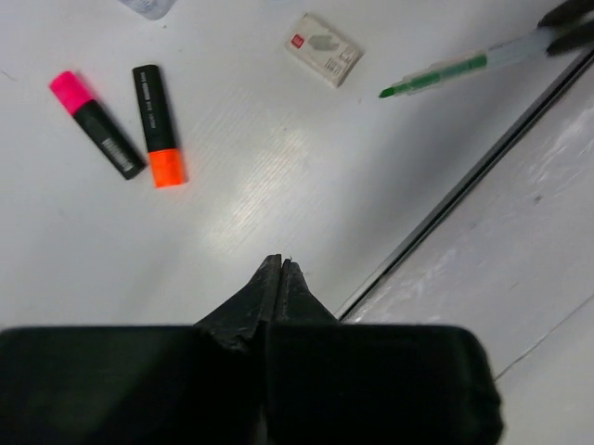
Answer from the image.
The scene depth at the point at column 125, row 266 is 36.4 centimetres.
distance from the point at column 345, row 251 to the point at column 125, row 266 is roughly 21.9 centimetres
Straight-line distance, the point at column 486, row 272 to the point at column 263, row 73: 26.0 centimetres.
The point at column 263, row 73 appears at a camera distance of 30.9 centimetres.
Seen from the camera, the point at column 552, row 132 lies at a depth of 29.0 centimetres.
The camera sees the point at column 486, row 272 at a depth of 32.0 centimetres.
The point at column 345, row 251 has a depth from the camera of 33.5 centimetres.
The real-world distance between the point at column 337, row 85 and the point at column 422, row 230 is approximately 14.4 centimetres.
